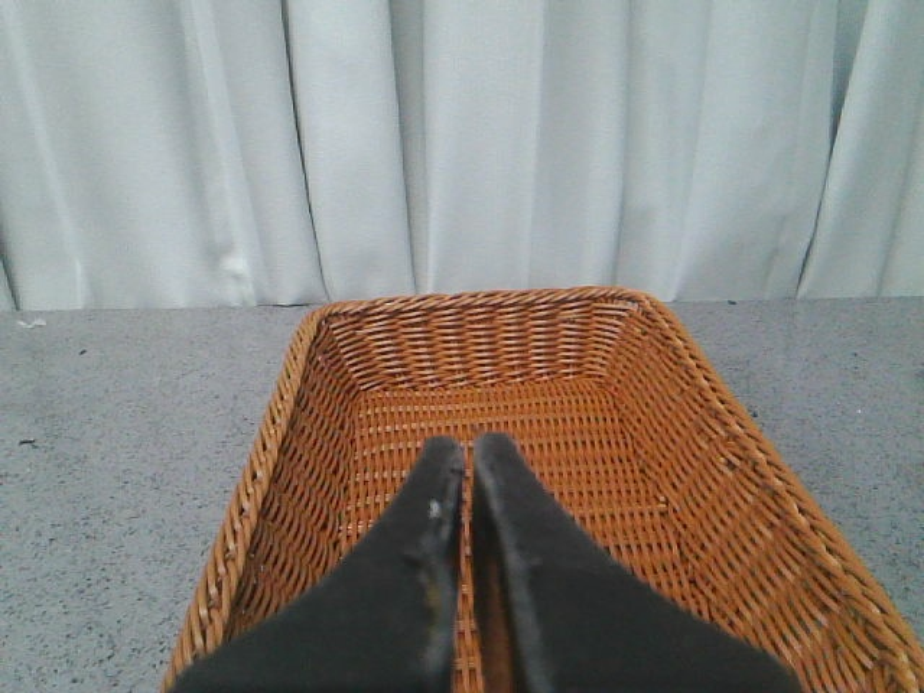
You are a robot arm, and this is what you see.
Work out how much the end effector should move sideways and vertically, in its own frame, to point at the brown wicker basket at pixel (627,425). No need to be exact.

Right: 4 inches, down: 6 inches.

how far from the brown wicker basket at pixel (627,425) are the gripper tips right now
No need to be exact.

Approximately 13 inches.

